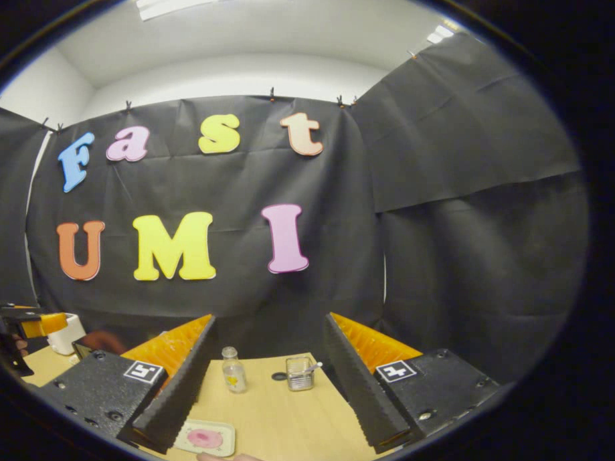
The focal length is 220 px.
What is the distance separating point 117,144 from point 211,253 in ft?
2.587

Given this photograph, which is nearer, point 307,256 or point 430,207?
point 430,207

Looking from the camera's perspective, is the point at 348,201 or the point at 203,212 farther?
the point at 348,201

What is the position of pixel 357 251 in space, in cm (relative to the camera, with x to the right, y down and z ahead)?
(23.2, 10.9, 96.5)

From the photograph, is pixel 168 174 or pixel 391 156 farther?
pixel 391 156

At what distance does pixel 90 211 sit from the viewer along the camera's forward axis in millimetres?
572

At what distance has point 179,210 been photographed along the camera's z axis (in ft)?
2.476

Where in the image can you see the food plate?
(204,438)

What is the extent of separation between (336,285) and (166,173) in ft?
3.042

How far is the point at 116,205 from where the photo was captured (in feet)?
2.112

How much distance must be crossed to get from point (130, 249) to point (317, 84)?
1.522 metres

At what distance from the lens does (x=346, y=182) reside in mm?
1012

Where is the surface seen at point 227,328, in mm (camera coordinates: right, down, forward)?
(-308, 451, 742)

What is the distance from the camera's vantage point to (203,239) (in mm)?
773

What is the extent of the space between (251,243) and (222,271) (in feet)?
0.576

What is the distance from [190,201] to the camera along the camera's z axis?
777 millimetres

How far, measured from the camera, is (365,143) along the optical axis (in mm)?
1050

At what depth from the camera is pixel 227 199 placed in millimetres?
833
